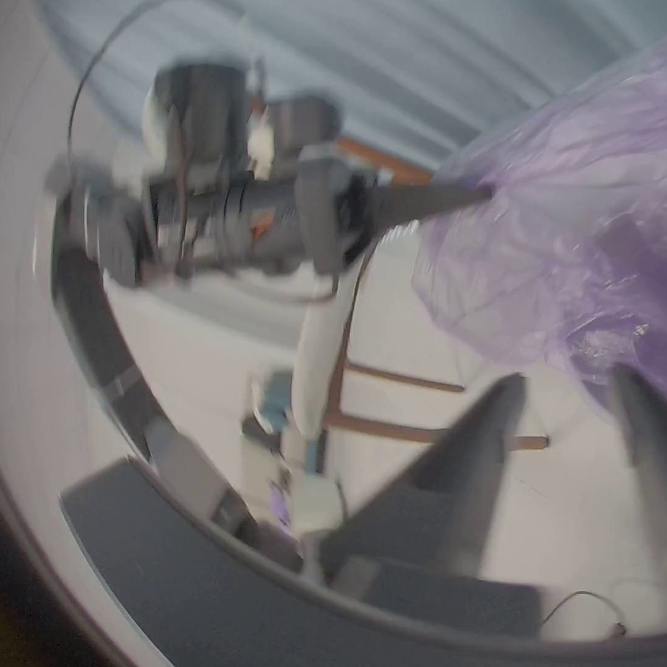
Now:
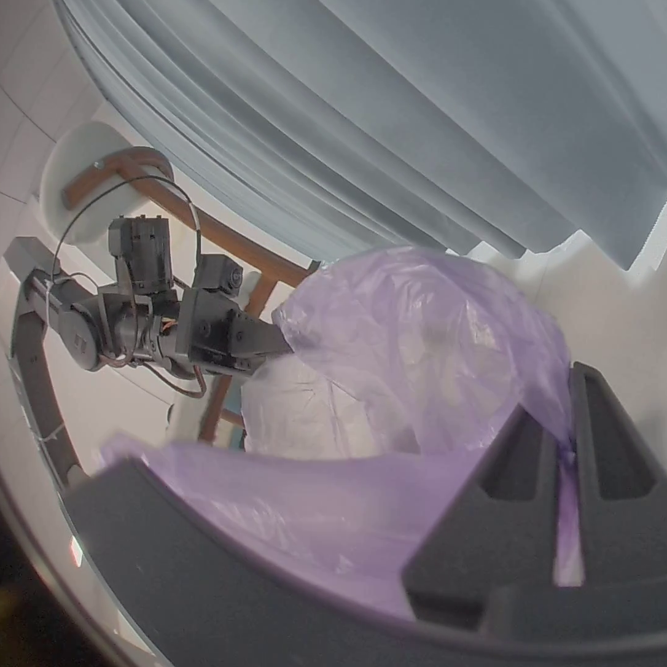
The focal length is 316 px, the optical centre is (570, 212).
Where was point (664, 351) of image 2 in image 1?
out of view
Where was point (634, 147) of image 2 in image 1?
out of view
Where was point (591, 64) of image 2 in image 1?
out of view
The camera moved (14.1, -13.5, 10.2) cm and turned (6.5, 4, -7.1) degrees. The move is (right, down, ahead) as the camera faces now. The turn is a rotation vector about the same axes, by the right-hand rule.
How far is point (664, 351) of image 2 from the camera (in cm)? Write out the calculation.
In image 1: out of view, so can't triangulate
Depth by eye ~ 35.7 cm
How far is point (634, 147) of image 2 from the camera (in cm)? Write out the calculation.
In image 1: out of view, so can't triangulate
Depth by eye ~ 35.3 cm
